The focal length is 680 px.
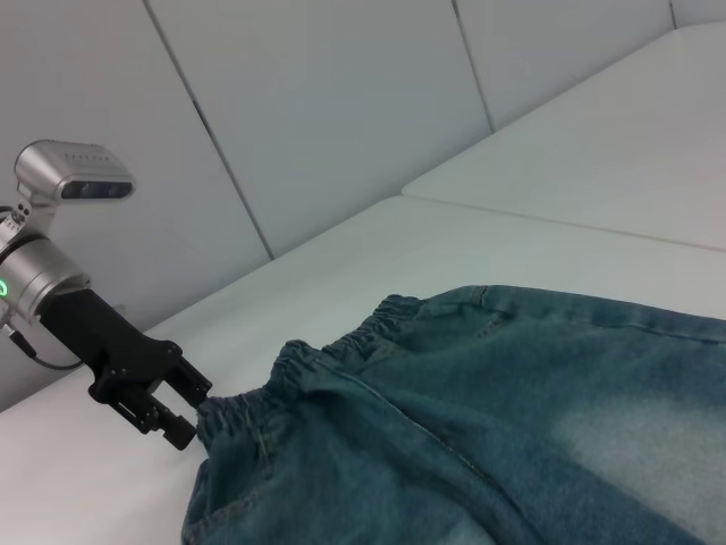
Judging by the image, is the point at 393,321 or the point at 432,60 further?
the point at 432,60

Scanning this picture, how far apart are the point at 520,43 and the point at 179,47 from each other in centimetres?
50.7

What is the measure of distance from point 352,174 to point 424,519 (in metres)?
0.646

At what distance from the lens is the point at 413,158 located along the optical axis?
3.300 feet

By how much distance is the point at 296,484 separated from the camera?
469 millimetres

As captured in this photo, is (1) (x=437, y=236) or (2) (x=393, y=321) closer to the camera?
(2) (x=393, y=321)

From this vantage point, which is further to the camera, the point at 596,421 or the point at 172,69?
the point at 172,69

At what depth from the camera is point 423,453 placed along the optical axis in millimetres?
427

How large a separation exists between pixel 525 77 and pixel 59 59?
0.654 metres

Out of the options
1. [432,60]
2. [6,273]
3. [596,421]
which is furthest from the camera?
[432,60]

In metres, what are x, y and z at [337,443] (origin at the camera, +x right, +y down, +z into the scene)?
(-0.023, 0.119, 0.486)

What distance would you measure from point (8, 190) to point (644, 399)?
68.8cm

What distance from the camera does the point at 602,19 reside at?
1.093 m

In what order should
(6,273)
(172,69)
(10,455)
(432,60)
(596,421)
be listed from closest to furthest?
(596,421), (6,273), (10,455), (172,69), (432,60)

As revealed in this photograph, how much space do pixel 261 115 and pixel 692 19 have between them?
73.7 cm

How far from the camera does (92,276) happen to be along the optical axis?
830 mm

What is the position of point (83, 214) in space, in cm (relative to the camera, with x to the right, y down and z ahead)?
(-33.6, -7.0, 81.0)

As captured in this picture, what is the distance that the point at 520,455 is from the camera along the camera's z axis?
1.238ft

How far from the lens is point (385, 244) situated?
81.9 cm

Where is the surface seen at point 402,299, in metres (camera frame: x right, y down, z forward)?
(0.029, 0.023, 0.627)

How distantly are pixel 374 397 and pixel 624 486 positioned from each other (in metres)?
0.190

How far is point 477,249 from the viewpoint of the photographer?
0.708 m

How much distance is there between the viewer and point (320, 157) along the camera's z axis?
93.6cm
